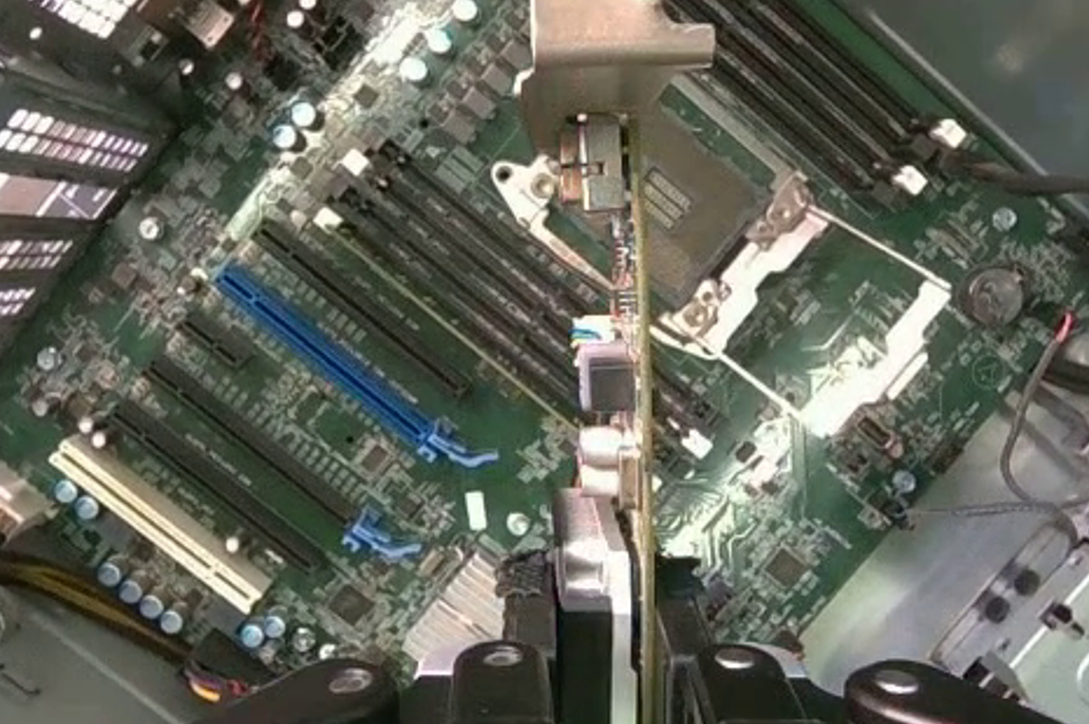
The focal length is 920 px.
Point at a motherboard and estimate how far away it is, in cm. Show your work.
Location: (293, 405)
Edges: (186, 63), (847, 575)
Span in the image = √((847 - 186)² + (575 - 63)²) = 836 px
Real span ≈ 29.4 cm
Depth = focal length · real span / span in the image = 920 · 29.4 / 836 = 32.4 cm
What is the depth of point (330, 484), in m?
0.325
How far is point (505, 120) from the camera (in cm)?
31.7
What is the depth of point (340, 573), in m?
0.328
